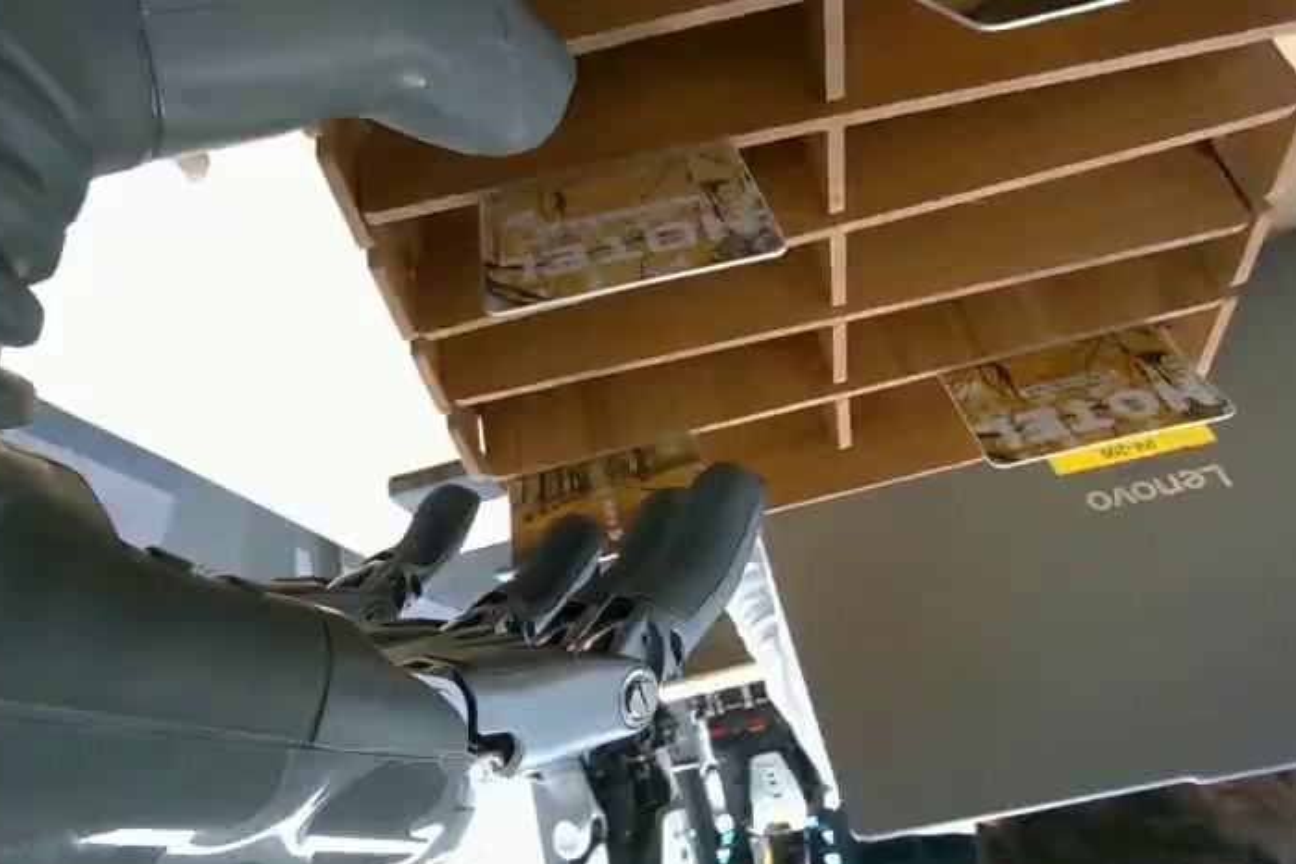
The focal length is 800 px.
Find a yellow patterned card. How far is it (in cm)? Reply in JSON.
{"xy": [643, 222], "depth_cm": 15.0}
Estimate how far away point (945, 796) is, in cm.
31.0
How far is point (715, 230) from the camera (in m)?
0.144
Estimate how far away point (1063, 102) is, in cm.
17.6
